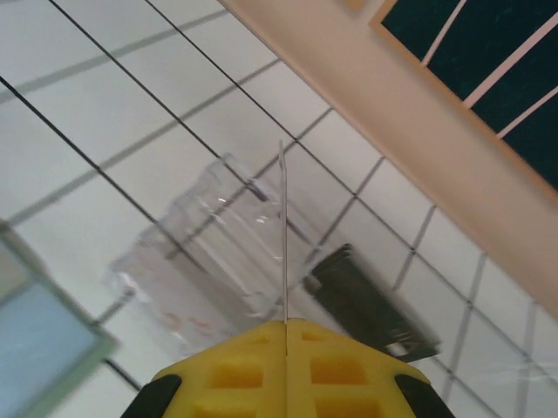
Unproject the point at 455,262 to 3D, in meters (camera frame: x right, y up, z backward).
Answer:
(0.233, -0.066, -0.450)

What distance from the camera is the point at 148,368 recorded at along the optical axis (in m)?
0.252

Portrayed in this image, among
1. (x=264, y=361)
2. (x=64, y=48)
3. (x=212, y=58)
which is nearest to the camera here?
(x=264, y=361)

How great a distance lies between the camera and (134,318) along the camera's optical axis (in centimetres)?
26.3

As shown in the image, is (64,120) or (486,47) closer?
(64,120)

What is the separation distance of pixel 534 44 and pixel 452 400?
1.225 feet

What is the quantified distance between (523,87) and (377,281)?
31.0 centimetres

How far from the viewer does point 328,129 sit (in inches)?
17.96

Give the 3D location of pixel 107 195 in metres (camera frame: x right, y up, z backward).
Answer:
(-0.147, 0.015, -0.295)

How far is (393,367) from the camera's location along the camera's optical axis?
0.065 metres

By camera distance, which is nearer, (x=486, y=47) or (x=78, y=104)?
(x=78, y=104)

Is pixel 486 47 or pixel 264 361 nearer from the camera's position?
pixel 264 361

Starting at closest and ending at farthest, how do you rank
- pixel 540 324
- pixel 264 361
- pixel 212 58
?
pixel 264 361
pixel 212 58
pixel 540 324

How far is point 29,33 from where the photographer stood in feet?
1.081

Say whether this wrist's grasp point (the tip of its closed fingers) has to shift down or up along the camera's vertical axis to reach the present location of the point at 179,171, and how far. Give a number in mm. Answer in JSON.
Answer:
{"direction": "up", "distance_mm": 75}

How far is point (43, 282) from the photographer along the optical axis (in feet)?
0.802

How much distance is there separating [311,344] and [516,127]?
43.8cm

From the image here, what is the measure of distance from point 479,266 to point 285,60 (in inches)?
15.45

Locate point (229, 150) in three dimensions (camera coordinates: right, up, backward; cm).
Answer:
(-5.3, 6.8, -37.2)

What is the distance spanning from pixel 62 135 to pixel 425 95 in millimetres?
402

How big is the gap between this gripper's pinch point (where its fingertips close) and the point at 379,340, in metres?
0.172

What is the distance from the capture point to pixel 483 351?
1.322 ft

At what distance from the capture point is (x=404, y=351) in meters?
0.233

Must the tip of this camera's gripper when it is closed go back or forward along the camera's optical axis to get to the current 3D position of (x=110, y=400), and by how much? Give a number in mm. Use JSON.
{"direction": "forward", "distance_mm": 141}

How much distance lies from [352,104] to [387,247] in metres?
0.208

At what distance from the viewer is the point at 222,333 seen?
0.765ft

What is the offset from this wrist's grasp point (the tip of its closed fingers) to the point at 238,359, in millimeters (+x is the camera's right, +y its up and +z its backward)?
(-10, 4, 23)
